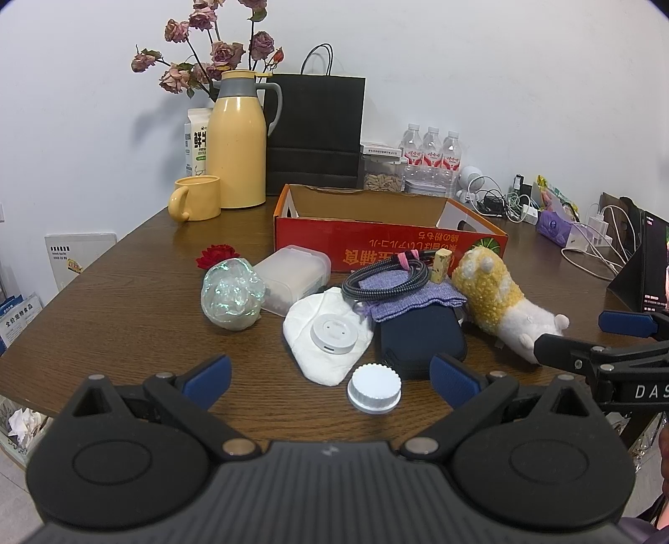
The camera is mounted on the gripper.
farther object (the point at (396, 355) | the point at (384, 167)) ... the point at (384, 167)
the point at (454, 196) depth ... 900mm
lens-to-white cap seen at (374, 389) distance ... 214mm
the point at (242, 300) z-depth ... 259mm
dist the white cap seen at (374, 389) to the point at (242, 300) ... 132mm
depth to the point at (198, 198) ... 550mm
the point at (472, 476) vs the point at (445, 49) nearer ... the point at (472, 476)
distance from the point at (472, 476) to the point at (454, 196) ... 971mm
